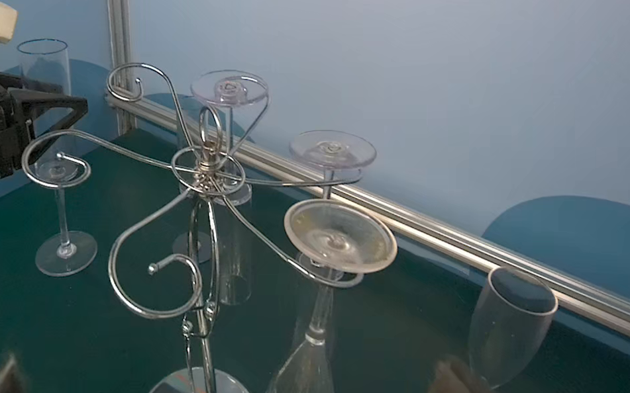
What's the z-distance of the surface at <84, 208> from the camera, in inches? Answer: 29.8 inches.
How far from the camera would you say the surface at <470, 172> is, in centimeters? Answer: 71.8 centimeters.
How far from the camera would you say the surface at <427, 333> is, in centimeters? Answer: 68.3 centimeters.
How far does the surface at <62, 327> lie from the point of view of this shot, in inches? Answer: 22.4 inches.
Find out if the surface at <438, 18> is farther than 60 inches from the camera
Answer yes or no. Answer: No.
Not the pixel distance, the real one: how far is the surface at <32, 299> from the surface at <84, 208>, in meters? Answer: 0.203 meters.
